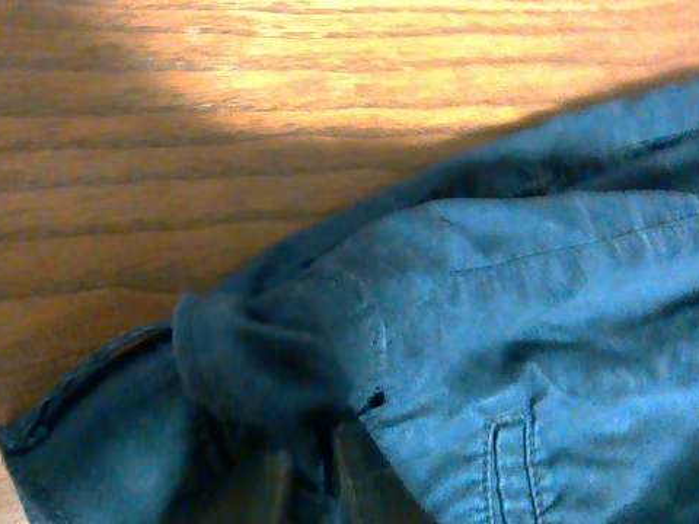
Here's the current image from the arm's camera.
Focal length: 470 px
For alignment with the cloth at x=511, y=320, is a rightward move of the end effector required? Yep
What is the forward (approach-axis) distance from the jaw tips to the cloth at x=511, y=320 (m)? The cloth at x=511, y=320 lies ahead of the gripper tips, along the gripper axis, by 0.080 metres.
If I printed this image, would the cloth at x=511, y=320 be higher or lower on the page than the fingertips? The cloth at x=511, y=320 is higher in the image.
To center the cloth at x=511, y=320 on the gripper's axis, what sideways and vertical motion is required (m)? The sideways and vertical offset from the gripper's axis to the cloth at x=511, y=320 is 0.076 metres right and 0.026 metres down.
